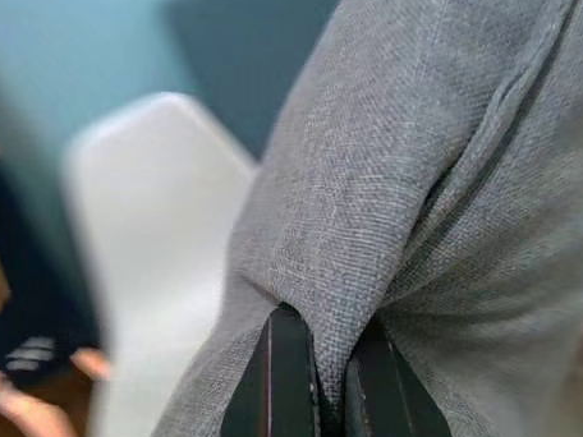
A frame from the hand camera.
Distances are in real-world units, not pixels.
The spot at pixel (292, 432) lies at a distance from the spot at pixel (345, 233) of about 0.034 m.
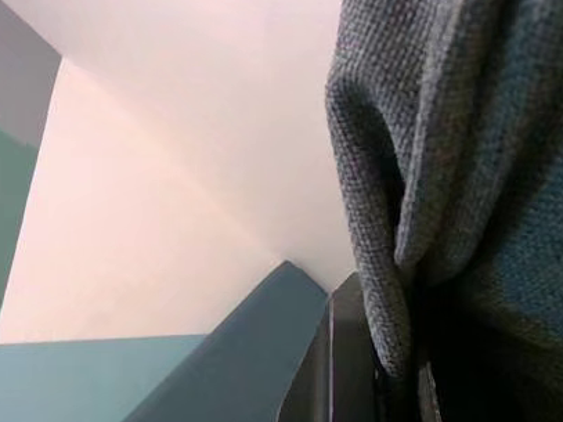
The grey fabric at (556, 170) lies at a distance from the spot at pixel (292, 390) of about 0.042 m.
